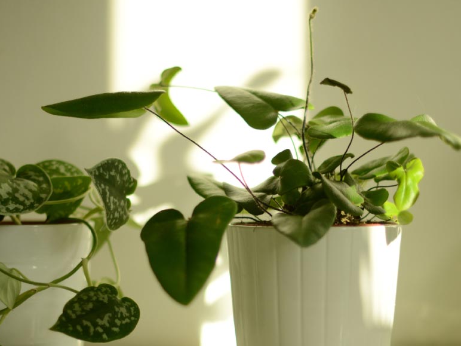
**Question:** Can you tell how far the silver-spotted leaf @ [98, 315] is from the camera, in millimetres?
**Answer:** Roughly 776 mm.

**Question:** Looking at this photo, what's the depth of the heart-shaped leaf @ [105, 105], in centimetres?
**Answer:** Roughly 73.9 cm.

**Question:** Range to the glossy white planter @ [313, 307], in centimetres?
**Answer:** Roughly 77.3 cm.

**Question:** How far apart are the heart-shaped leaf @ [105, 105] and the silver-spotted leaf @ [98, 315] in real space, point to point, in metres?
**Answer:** Roughly 0.164 m.

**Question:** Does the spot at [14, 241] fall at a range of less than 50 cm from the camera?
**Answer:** No.

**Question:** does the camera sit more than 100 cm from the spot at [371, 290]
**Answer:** No.

